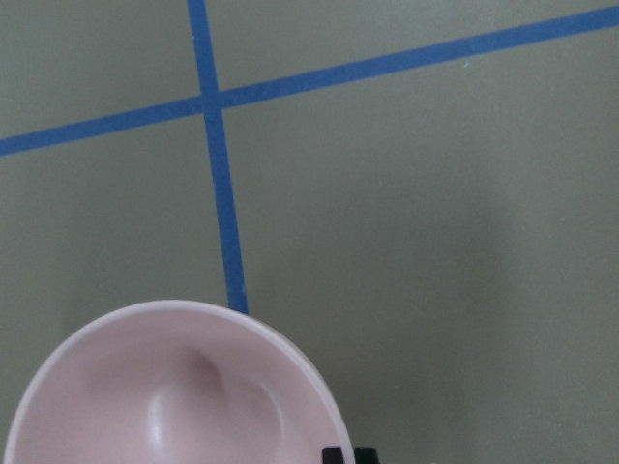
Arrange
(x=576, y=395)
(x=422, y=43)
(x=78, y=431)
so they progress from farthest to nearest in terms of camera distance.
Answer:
(x=422, y=43), (x=576, y=395), (x=78, y=431)

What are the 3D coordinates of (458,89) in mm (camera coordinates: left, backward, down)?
(-73, -218, -69)

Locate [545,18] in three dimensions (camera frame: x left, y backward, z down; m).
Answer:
(-0.117, -0.221, -0.105)

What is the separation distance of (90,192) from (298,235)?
114 millimetres

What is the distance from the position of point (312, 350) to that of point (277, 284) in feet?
0.121

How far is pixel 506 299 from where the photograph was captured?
20.7 centimetres

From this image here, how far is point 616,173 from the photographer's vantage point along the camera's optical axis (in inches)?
8.24

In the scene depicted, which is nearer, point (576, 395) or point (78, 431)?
point (78, 431)

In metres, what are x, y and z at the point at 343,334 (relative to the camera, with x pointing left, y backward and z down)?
(-0.016, -0.215, 0.051)

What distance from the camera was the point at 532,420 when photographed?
0.675ft

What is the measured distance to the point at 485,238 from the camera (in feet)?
0.691

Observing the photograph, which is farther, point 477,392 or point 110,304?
point 110,304

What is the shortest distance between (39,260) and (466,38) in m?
0.250

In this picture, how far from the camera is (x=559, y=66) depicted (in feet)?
0.704

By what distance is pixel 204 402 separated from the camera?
20.8cm

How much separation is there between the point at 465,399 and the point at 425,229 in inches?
3.24

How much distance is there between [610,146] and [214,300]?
0.675ft

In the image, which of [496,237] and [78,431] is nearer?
[78,431]

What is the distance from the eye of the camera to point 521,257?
0.685ft

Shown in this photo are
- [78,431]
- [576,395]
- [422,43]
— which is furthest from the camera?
[422,43]

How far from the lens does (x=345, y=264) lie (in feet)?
0.713

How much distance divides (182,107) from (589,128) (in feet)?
0.665

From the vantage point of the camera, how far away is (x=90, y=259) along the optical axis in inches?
9.17
